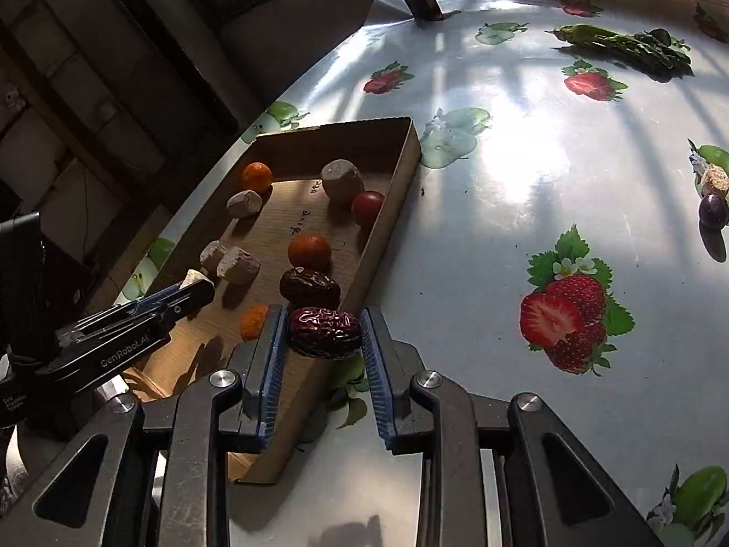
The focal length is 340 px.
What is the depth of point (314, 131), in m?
0.331
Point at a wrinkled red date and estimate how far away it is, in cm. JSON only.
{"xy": [330, 334], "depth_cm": 11.0}
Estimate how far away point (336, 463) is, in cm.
15.7
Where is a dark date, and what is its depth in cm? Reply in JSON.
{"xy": [305, 287], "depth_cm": 22.0}
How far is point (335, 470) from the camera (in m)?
0.154
